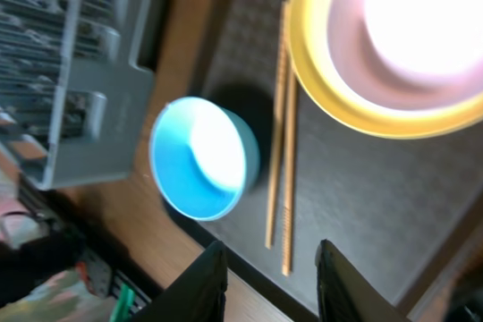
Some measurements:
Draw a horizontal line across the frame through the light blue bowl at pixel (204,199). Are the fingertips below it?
Yes
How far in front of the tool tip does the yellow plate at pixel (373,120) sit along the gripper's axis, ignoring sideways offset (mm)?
153mm
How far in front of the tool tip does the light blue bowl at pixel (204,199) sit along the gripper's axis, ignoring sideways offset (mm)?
200mm
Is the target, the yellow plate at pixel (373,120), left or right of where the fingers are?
Right
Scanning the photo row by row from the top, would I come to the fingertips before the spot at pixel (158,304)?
Yes
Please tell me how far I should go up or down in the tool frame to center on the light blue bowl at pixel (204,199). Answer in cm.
Down: 10.2cm
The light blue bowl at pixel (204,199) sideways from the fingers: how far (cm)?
Left: 7.2cm
